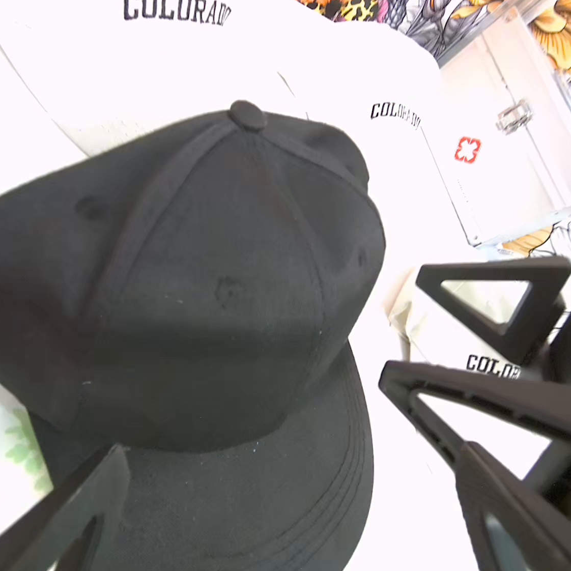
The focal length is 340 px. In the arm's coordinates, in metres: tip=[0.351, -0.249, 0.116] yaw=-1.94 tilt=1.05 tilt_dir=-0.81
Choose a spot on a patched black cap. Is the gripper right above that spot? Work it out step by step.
Patched black cap: pixel (154, 288)
Going straight down, the gripper lands at: (189, 453)
Error right in the picture ≈ -0.039 m
Error up in the picture ≈ 0.046 m
Picture right, in the arm's axes = (cos(yaw), sin(yaw)) = (cos(-1.94), sin(-1.94)) = (-0.361, -0.933)
Picture up, in the arm's axes = (-sin(yaw), cos(yaw)) = (0.933, -0.361)
Move = error right × picture right + error up × picture up = -0.039 × (-0.361, -0.933) + 0.046 × (0.933, -0.361) = (0.057, 0.020) m
Goal = tip + move = (0.351, -0.249) + (0.057, 0.020) = (0.408, -0.229) m
Length of the move = √(0.057² + 0.020²) = 0.060 m
Lined up (within 0.02 m)? 0.060 ≥ 0.02, so no
